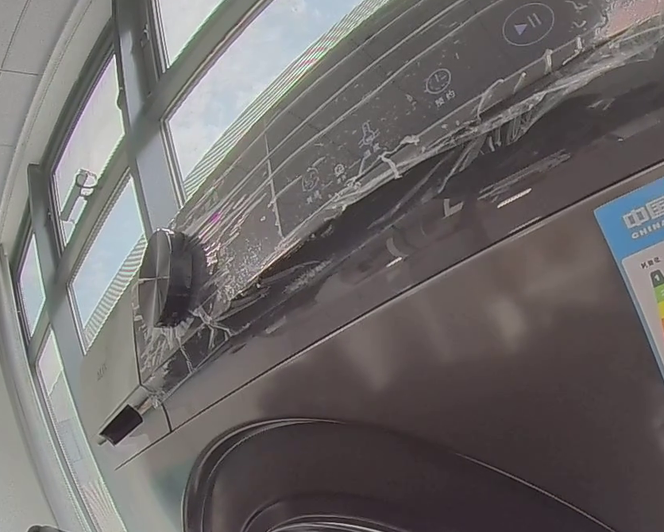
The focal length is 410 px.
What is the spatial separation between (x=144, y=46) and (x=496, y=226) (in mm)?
2130

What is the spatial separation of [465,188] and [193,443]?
259mm

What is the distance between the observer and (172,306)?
253 millimetres

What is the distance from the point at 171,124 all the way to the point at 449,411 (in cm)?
180.5

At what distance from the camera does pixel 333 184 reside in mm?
176

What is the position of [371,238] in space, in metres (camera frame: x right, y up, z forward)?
(0.015, 0.011, 0.167)

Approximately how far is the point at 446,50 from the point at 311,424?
18.2 centimetres

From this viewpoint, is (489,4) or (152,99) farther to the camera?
(152,99)

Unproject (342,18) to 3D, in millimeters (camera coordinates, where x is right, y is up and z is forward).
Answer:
(-9, 761, 1232)

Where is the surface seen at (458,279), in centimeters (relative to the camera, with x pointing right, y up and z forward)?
(4.6, -0.4, 14.6)

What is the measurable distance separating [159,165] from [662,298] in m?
1.775

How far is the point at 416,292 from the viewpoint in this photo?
0.158m

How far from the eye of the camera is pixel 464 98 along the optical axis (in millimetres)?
136

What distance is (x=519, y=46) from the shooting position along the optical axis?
0.407 feet

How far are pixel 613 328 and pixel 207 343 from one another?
0.704ft

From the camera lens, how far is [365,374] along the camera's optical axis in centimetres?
17.7

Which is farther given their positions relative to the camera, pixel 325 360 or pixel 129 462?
pixel 129 462

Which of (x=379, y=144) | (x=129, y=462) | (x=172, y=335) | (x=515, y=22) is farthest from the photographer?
(x=129, y=462)

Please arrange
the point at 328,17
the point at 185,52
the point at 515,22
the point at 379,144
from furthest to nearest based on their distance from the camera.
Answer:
1. the point at 185,52
2. the point at 328,17
3. the point at 379,144
4. the point at 515,22

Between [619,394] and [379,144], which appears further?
[379,144]

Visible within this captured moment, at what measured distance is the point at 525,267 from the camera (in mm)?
130

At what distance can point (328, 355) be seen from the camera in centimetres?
19.0

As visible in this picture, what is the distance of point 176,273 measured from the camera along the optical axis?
250 mm
